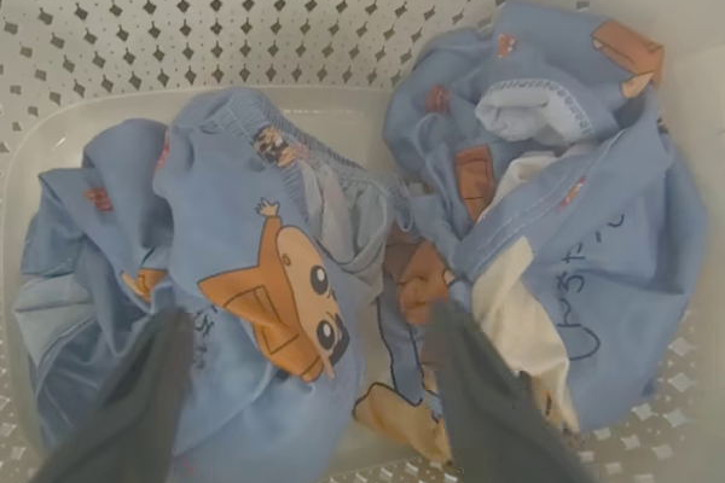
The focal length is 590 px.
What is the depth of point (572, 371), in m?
0.21
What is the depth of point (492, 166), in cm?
22.5
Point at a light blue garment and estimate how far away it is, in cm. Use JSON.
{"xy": [604, 211], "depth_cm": 19.6}
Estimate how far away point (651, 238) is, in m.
0.20
